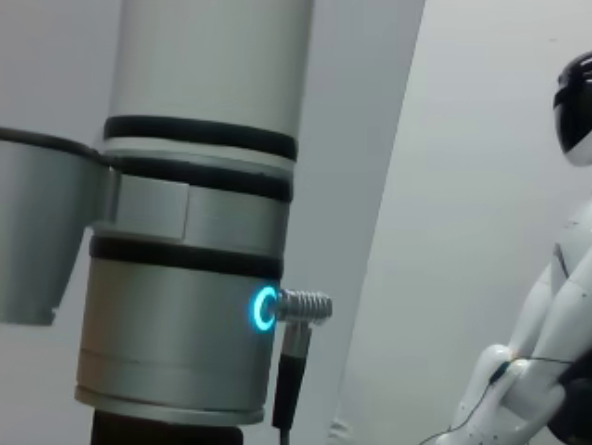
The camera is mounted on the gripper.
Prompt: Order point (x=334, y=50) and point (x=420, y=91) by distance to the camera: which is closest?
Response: Point (x=334, y=50), it seems.

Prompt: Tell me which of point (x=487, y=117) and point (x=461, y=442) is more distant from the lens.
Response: The farther one is point (x=487, y=117).

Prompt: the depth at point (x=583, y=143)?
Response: It's about 2.07 m away.

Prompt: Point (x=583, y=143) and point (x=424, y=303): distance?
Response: approx 0.49 m

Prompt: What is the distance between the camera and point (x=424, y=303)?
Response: The camera is 2.37 m from point (x=424, y=303).

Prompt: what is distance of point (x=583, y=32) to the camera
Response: 2.36 m from the camera.

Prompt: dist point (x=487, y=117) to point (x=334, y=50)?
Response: Looks like 1.58 m.

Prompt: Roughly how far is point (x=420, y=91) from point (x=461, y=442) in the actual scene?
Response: roughly 0.78 m

